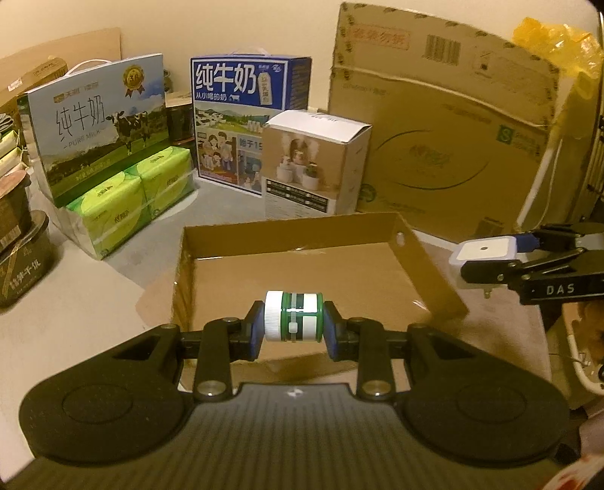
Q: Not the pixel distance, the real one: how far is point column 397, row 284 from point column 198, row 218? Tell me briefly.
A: roughly 14.2 inches
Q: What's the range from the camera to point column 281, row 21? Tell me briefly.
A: Close to 34.4 inches.
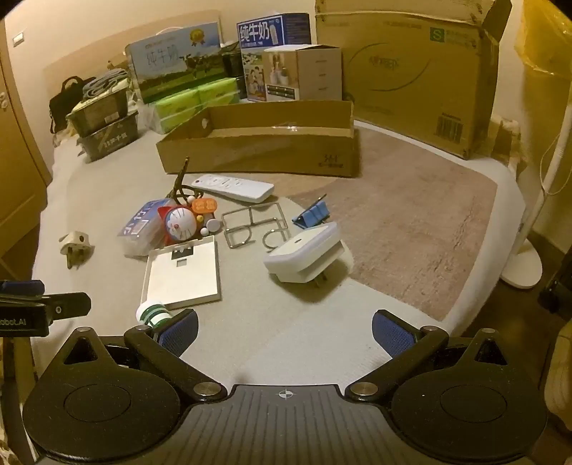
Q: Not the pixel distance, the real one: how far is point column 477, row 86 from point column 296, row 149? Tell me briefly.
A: roughly 14.0 inches
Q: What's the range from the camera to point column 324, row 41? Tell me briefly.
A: Close to 19.5 inches.
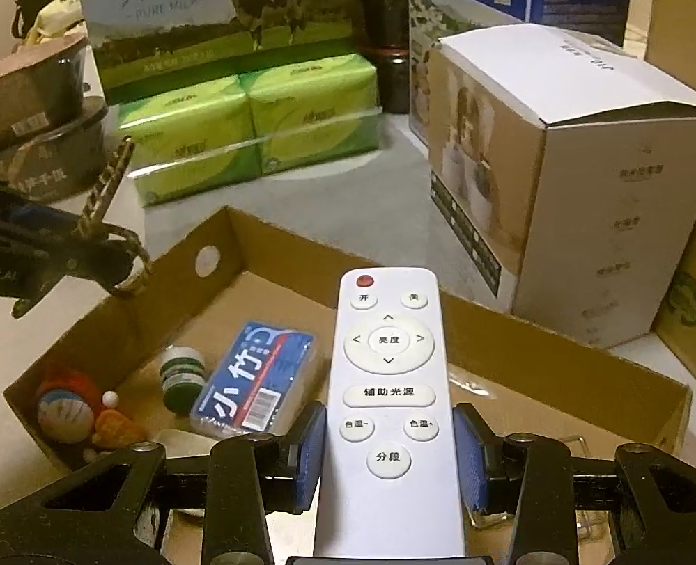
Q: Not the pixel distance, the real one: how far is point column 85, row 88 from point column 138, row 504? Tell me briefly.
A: roughly 25.0 inches
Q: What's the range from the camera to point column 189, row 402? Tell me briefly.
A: Close to 12.2 inches.
